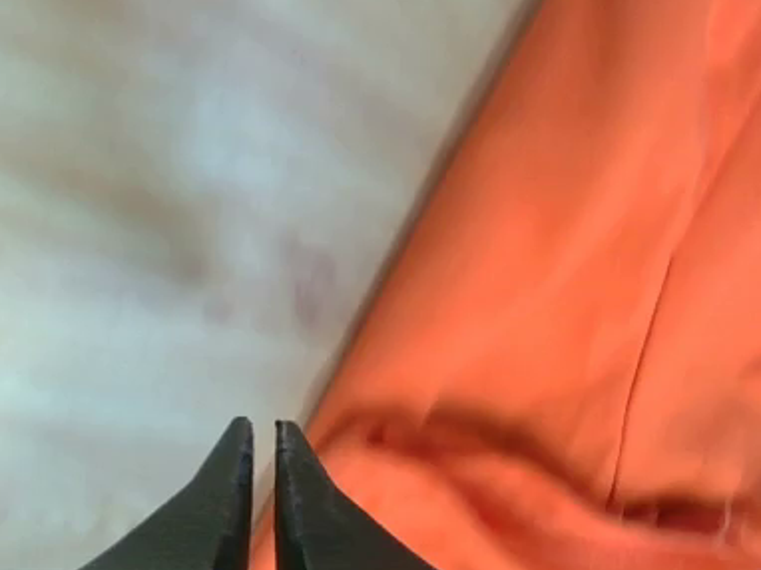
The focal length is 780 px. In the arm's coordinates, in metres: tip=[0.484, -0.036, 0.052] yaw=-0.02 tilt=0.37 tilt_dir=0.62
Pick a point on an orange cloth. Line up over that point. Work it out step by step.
Orange cloth: pixel (616, 373)
Spot straight below the gripper: (221, 343)
Gap right in the image ≈ 0.109 m
Gap up in the image ≈ -0.030 m
Image right, in the arm's axes = (cos(yaw), sin(yaw)) = (cos(-0.02), sin(-0.02)) = (1.000, -0.020)
Image up, in the arm's axes = (-sin(yaw), cos(yaw)) = (0.020, 1.000)
Move = gap right × image right + gap up × image up = 0.109 × (1.000, -0.020) + (-0.030) × (0.020, 1.000) = (0.108, -0.032) m
Goal = tip + move = (0.484, -0.036) + (0.108, -0.032) = (0.592, -0.068) m
Length of the move = √(0.108² + (-0.032)²) = 0.113 m
Lined up already (within 0.02 m)? 0.113 ≥ 0.02, so no
